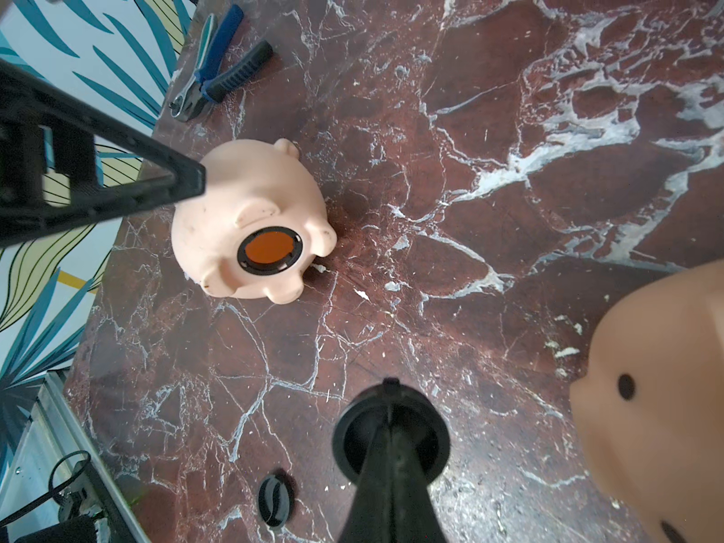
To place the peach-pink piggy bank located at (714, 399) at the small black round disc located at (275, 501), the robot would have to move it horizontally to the left in the image.
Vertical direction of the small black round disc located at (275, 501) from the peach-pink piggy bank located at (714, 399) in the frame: down
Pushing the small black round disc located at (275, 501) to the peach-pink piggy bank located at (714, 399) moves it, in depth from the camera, closer
